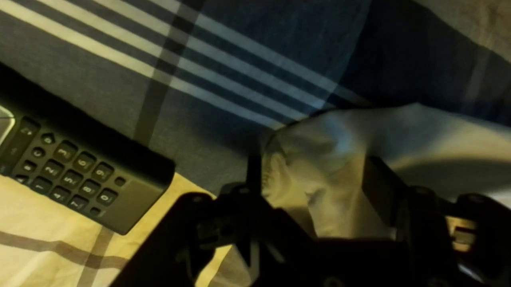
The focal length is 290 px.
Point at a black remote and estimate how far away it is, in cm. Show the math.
Position in the image: (68, 156)
Edge pixels: (44, 195), (89, 116)
Size in the image = sqrt((89 - 44)**2 + (195 - 116)**2) = 91 px
True size ~ 5.0 cm
Depth = focal length * true size / size in the image = 290 * 5.0 / 91 = 15.9 cm
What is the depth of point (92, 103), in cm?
15.2
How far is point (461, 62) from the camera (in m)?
0.166
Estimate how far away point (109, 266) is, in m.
0.202
